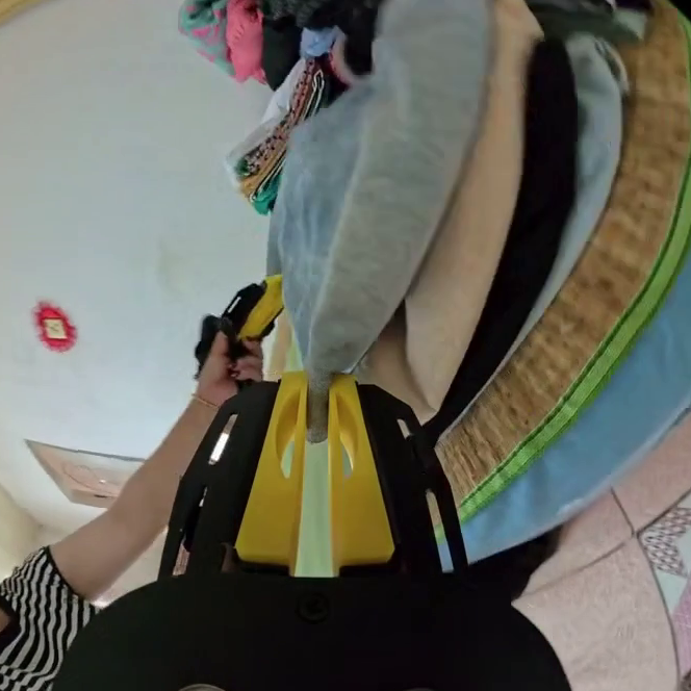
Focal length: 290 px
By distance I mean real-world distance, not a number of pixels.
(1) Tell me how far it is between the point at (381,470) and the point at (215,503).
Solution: about 4.5 centimetres
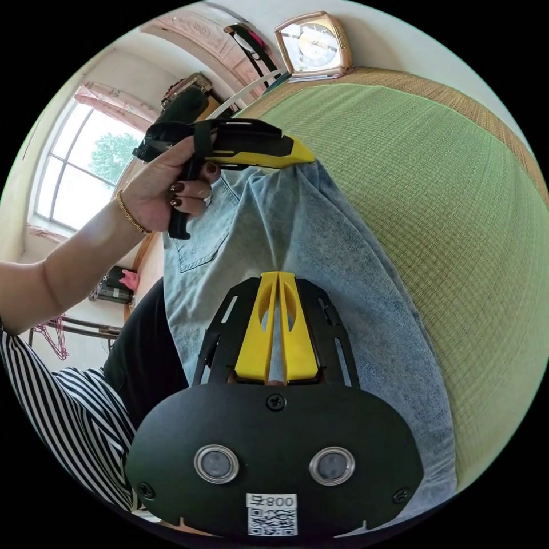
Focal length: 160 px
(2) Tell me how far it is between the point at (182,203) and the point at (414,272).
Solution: about 23.4 centimetres
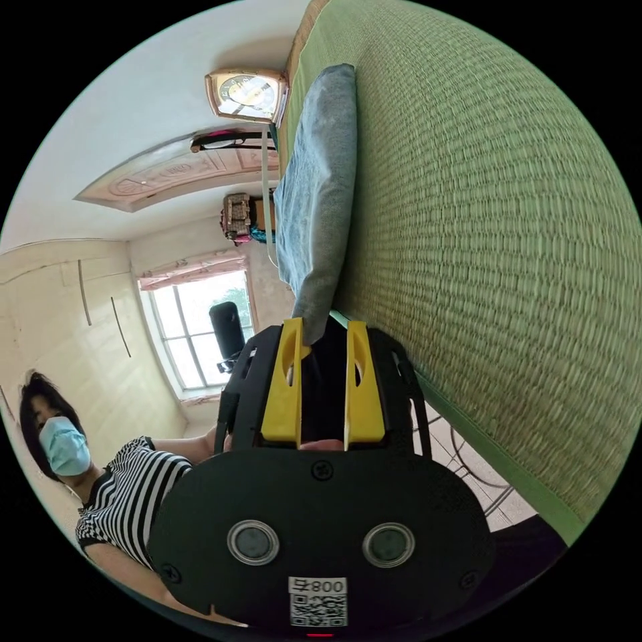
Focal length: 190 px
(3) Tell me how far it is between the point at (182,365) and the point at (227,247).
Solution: about 279.5 centimetres
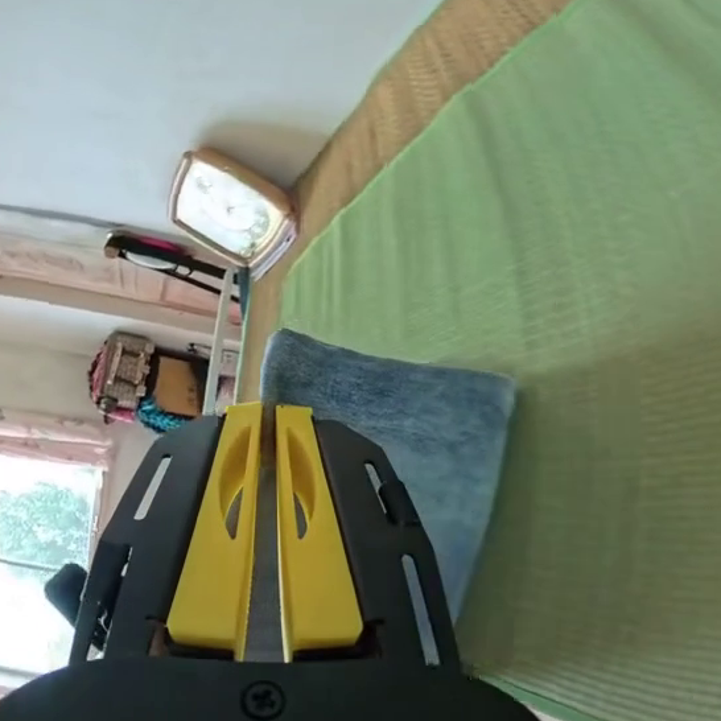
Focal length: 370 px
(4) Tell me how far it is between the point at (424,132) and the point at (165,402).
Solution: about 237.8 centimetres
